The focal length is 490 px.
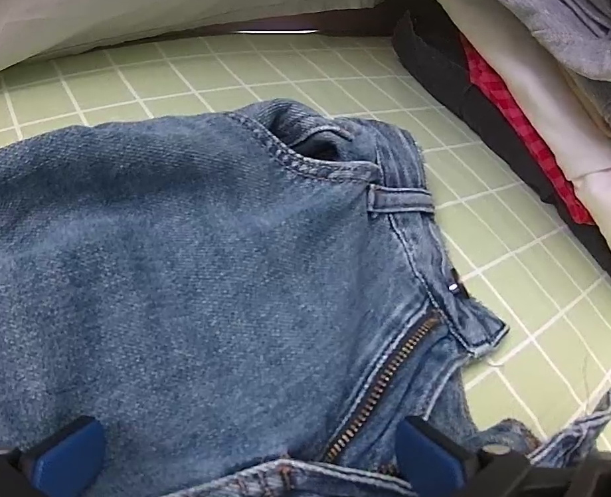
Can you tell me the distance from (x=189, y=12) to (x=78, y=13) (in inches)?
3.32

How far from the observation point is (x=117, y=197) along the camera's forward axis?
16.6cm

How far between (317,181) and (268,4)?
212 mm

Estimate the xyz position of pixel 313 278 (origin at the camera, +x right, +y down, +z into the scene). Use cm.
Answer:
(0.3, 1.1, 18.5)

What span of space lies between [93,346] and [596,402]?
0.24 m

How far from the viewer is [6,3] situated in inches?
8.04

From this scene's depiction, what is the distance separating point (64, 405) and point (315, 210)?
11.6cm

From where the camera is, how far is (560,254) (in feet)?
0.98

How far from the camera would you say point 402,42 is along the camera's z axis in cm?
38.7

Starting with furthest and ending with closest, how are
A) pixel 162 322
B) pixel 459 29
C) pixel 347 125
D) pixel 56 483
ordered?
pixel 459 29 > pixel 347 125 > pixel 162 322 > pixel 56 483

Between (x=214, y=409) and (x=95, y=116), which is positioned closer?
(x=214, y=409)

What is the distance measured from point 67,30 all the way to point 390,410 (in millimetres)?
262

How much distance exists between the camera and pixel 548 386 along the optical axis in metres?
0.22

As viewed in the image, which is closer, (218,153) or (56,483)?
(56,483)

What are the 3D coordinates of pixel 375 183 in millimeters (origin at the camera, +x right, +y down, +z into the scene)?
(32, -29, 221)

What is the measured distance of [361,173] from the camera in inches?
8.39

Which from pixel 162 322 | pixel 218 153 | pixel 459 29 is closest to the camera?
pixel 162 322

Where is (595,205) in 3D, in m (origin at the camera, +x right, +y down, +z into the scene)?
(0.184, -0.032, 0.276)

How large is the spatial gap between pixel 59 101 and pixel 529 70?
0.29 meters

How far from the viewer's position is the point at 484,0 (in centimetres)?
28.8

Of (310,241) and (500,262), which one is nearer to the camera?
(310,241)

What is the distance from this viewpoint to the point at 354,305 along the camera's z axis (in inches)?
7.43

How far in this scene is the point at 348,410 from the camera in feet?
0.55
